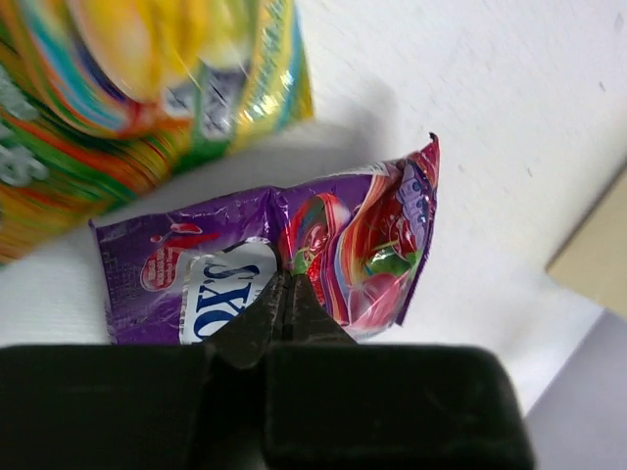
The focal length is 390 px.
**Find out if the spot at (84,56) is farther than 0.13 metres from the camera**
No

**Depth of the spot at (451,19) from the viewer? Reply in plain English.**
Around 0.19 metres.

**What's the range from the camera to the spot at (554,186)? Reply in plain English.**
That's 0.34 metres.

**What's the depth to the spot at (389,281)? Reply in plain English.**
Depth: 0.17 metres.

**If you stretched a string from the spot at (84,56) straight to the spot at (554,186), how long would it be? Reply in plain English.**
My estimate is 0.37 metres.

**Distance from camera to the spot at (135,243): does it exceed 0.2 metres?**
No

